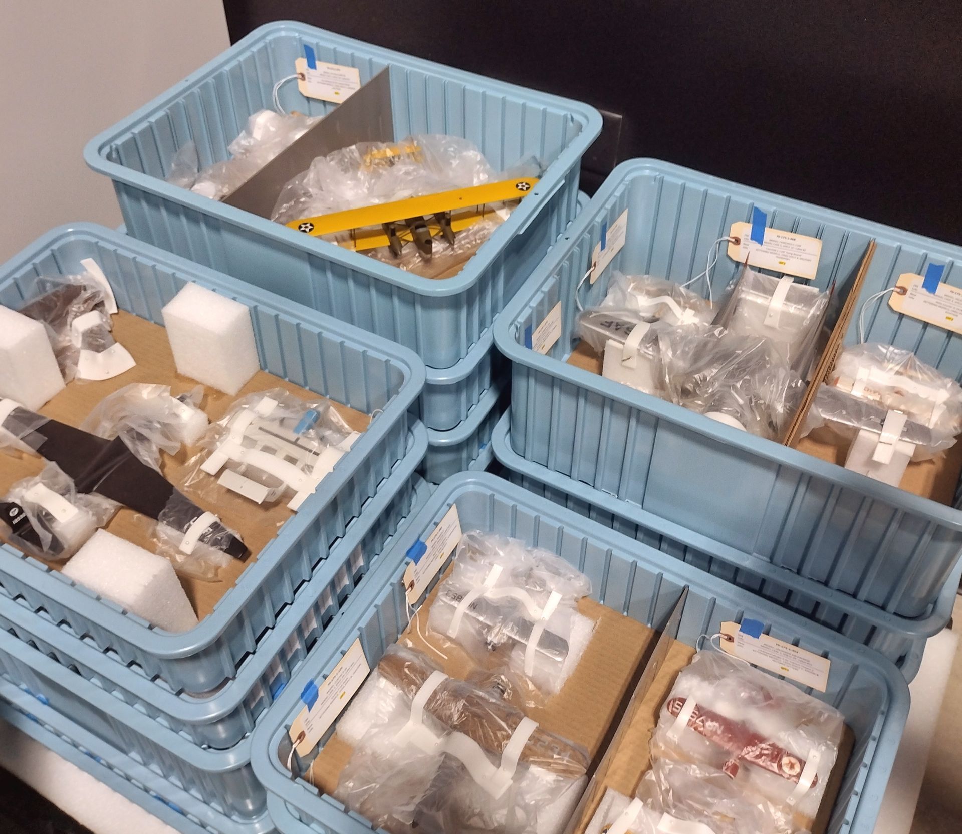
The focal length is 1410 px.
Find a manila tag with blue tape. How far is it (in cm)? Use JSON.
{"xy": [328, 699], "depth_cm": 147.0}
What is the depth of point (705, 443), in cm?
145.2
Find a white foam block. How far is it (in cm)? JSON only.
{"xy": [133, 580], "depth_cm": 136.4}
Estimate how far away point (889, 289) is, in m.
1.668
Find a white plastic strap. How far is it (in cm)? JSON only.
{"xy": [539, 632], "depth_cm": 155.5}
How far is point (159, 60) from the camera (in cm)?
195.4
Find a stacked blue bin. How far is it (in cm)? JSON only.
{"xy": [338, 268], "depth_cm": 154.5}
